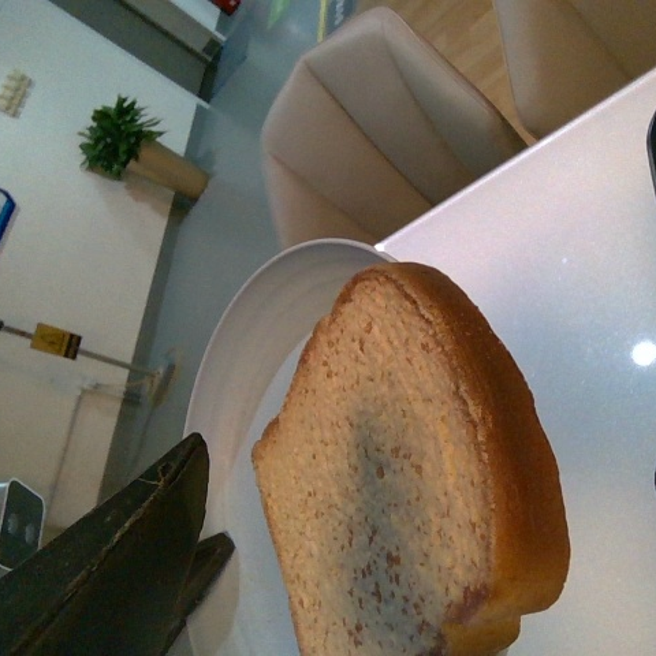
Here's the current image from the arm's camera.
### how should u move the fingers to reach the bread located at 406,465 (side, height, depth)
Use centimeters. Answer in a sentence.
Move 0.3cm left, 2.2cm down and 2.1cm forward.

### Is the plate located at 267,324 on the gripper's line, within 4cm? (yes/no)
No.

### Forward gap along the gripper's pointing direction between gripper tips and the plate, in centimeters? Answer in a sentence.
The plate is 15.3cm ahead.

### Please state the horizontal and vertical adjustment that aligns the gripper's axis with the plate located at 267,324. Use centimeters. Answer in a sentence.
It's 6.6cm left and 5.7cm down in the gripper's frame.

